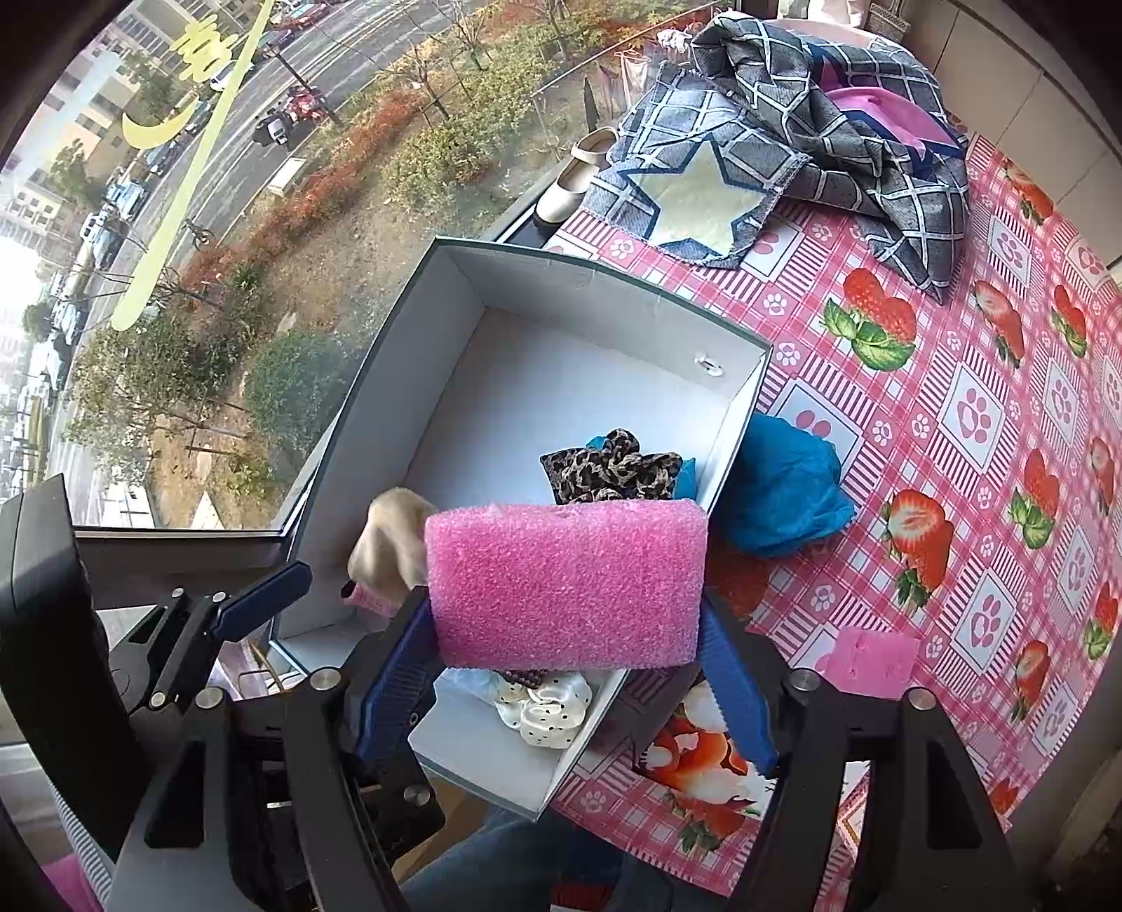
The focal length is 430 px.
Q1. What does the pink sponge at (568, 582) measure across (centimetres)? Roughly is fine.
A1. 4 centimetres

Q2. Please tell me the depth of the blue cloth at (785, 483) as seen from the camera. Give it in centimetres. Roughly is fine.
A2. 22 centimetres

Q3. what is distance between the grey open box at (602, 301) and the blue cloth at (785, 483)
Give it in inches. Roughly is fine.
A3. 6 inches

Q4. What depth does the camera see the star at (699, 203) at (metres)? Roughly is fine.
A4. 0.28 metres

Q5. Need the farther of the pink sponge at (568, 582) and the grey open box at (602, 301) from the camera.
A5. The grey open box

